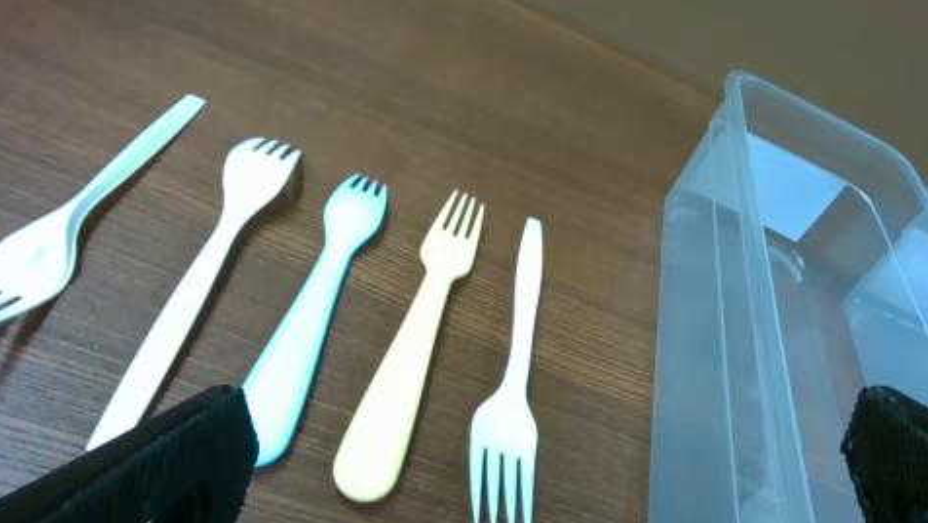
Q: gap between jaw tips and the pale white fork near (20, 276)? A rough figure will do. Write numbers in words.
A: Nine inches.
